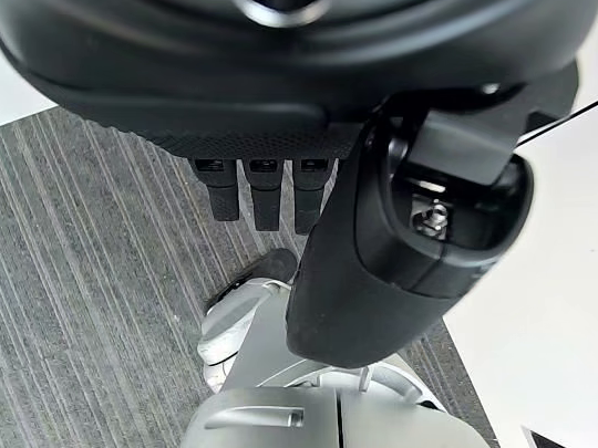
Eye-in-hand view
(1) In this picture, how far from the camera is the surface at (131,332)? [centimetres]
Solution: 57.8 centimetres
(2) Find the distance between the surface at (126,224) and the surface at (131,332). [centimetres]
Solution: 18.8 centimetres
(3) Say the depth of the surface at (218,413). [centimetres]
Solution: 13.9 centimetres
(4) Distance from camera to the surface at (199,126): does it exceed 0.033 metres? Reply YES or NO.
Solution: YES
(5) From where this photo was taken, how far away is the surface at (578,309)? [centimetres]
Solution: 39.0 centimetres
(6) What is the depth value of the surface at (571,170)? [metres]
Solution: 0.333 metres
